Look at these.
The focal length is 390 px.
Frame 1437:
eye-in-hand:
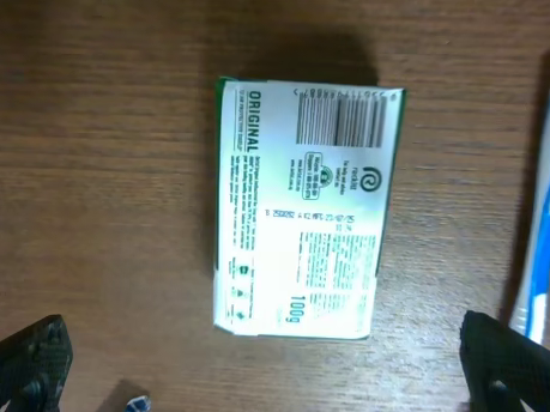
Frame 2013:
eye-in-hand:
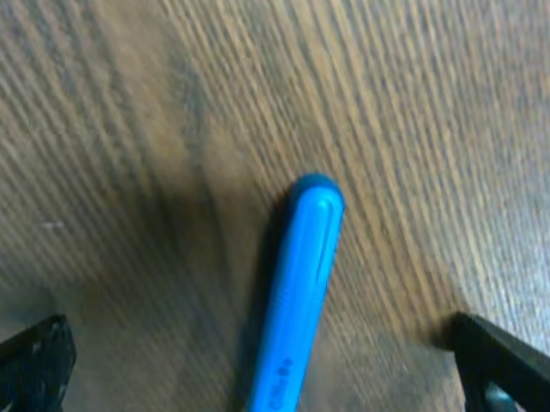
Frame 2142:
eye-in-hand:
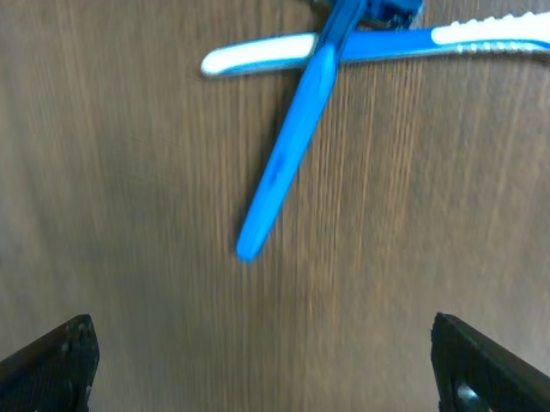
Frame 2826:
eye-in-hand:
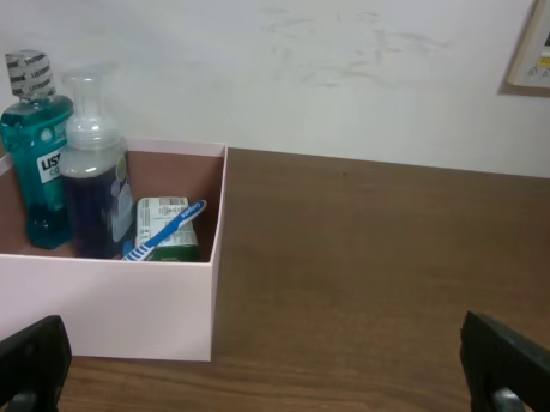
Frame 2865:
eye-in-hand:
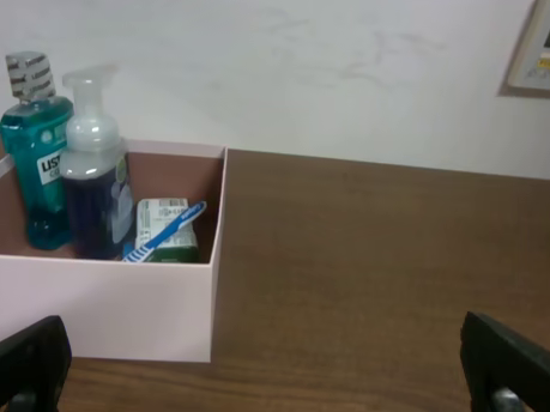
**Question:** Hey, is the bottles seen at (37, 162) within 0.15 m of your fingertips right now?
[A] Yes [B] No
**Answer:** [B] No

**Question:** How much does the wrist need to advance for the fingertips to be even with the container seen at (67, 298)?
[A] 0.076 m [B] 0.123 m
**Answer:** [B] 0.123 m

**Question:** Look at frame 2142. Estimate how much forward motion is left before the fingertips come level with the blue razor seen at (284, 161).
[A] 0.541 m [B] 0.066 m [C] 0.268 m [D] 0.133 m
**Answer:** [B] 0.066 m

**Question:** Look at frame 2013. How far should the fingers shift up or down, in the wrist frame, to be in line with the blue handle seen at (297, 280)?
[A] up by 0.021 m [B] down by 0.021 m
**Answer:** [A] up by 0.021 m

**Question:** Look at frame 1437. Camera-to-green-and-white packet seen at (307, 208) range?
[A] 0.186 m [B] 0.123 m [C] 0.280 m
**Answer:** [B] 0.123 m

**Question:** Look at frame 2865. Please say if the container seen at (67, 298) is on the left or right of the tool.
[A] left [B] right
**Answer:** [A] left

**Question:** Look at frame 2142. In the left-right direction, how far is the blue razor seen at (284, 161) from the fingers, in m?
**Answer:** right by 0.011 m

